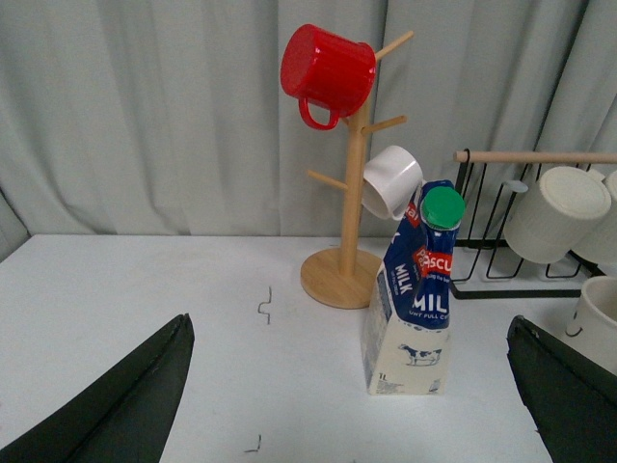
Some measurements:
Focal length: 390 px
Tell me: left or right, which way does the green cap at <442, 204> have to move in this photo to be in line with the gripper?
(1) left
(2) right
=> (1)
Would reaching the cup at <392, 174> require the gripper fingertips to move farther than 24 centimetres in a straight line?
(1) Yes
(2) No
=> (1)
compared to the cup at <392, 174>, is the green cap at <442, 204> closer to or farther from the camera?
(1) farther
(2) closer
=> (2)
